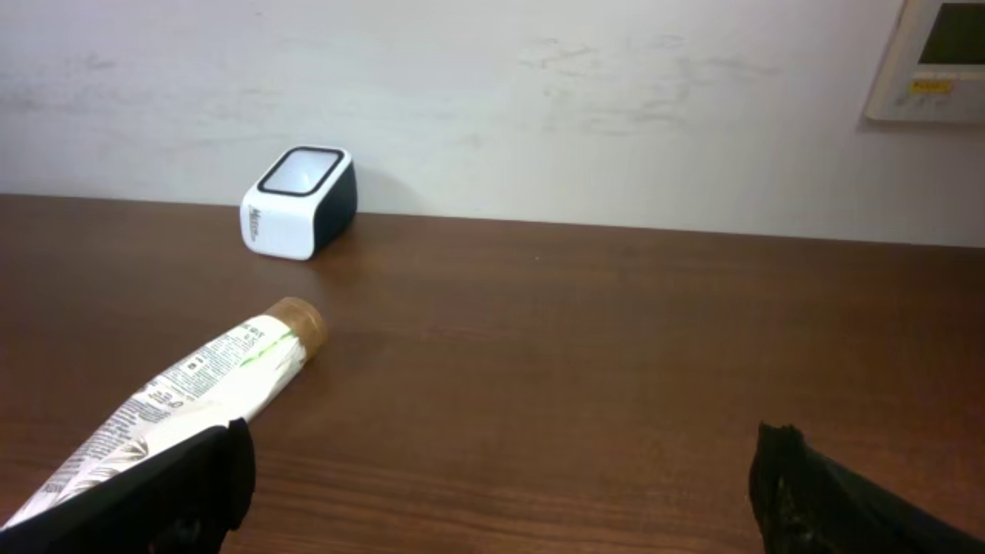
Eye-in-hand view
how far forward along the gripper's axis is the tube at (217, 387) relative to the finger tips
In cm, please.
Around 17.4 cm
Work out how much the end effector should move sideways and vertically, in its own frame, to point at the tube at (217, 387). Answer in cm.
Left by 16.6 cm / down by 11.6 cm
